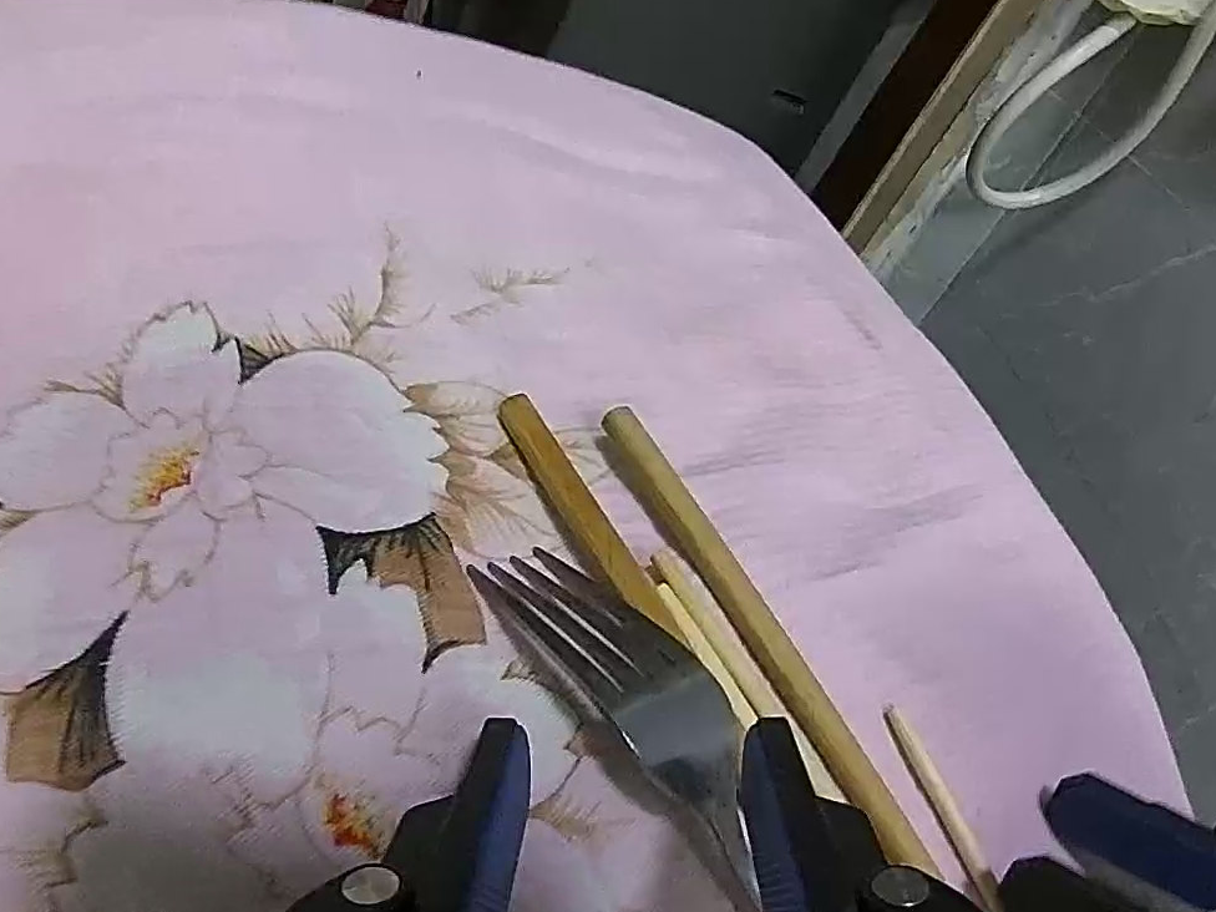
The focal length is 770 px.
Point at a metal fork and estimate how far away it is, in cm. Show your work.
Position in the image: (613, 658)
Edge pixels: (624, 742), (709, 673)
Size in the image = √((709 - 624)² + (742 - 673)²) = 109 px
Physical size ≈ 2.1 cm
Distance from the camera = focal length · physical size / size in the image = 770 · 2.1 / 109 = 14.8 cm
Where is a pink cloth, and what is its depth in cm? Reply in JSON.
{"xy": [115, 298], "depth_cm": 14.4}
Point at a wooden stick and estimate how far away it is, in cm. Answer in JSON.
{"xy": [572, 506], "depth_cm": 16.4}
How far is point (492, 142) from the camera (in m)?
0.25
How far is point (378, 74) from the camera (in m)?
0.25
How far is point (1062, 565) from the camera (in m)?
0.23
